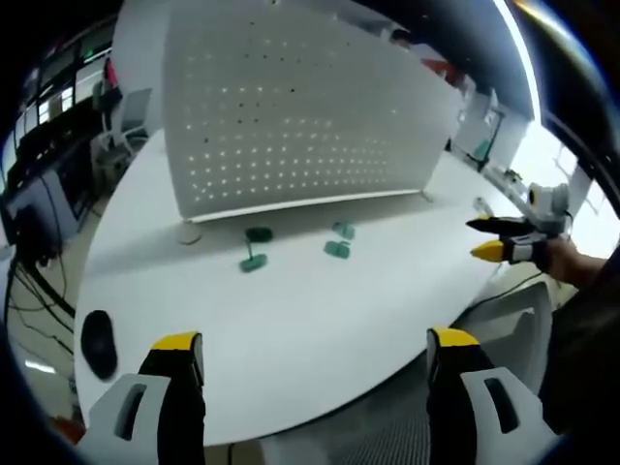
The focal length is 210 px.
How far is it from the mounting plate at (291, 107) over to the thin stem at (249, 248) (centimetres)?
A string stretched from the mounting plate at (291, 107) to the thin stem at (249, 248) would measure 23.8 centimetres.
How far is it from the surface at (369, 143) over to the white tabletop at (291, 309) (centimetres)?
A string stretched from the surface at (369, 143) to the white tabletop at (291, 309) would measure 35.8 centimetres.
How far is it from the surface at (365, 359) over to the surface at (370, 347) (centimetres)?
A string stretched from the surface at (365, 359) to the surface at (370, 347) would measure 2.0 centimetres.
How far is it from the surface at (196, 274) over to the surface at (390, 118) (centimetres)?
A string stretched from the surface at (196, 274) to the surface at (390, 118) would measure 47.2 centimetres.
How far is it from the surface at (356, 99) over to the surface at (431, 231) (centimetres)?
A string stretched from the surface at (356, 99) to the surface at (431, 231) would measure 36.7 centimetres.
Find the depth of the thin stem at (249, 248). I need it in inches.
The thin stem at (249, 248) sits 12.8 inches from the camera.
